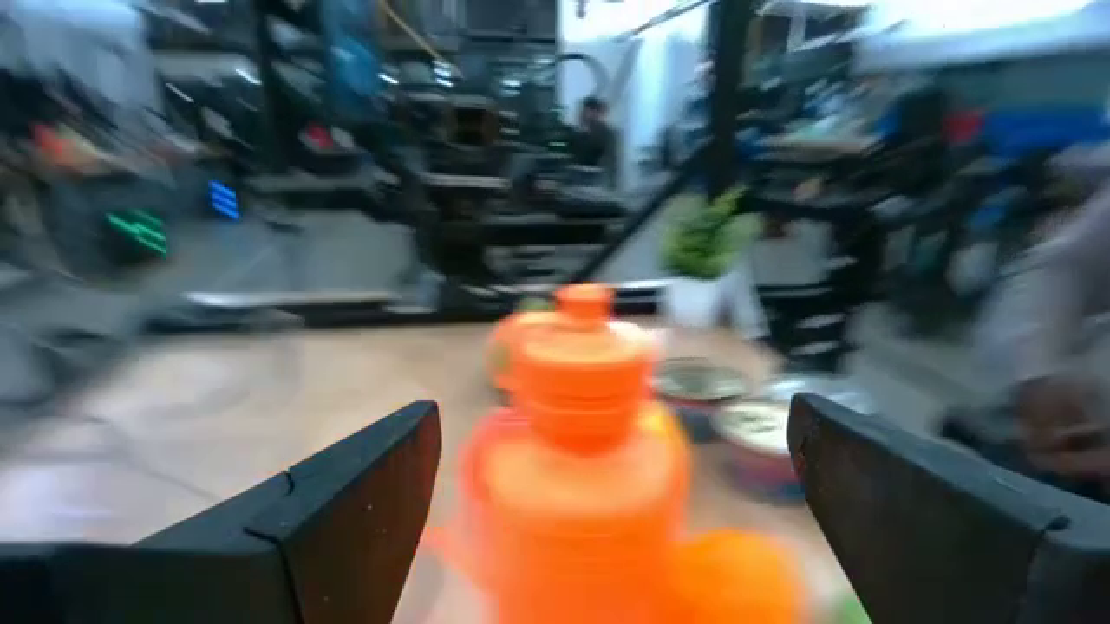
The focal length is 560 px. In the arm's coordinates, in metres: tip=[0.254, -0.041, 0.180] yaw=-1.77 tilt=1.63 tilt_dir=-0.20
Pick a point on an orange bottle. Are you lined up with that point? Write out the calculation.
Orange bottle: at (581, 468)
Where the gripper would land if it went straight down: below the image
Offset right in the image ≈ -0.004 m
Offset up in the image ≈ 0.064 m
Image right, in the arm's axes = (cos(yaw), sin(yaw)) = (cos(-1.77), sin(-1.77)) = (-0.198, -0.980)
Image up, in the arm's axes = (-sin(yaw), cos(yaw)) = (0.980, -0.198)
Move = offset right × image right + offset up × image up = -0.004 × (-0.198, -0.980) + 0.064 × (0.980, -0.198) = (0.064, -0.009) m
Goal = tip + move = (0.254, -0.041) + (0.064, -0.009) = (0.318, -0.050) m
Distance to move = √(0.064² + (-0.009)²) = 0.065 m
Lined up (within 0.02 m)? 0.065 ≥ 0.02, so no
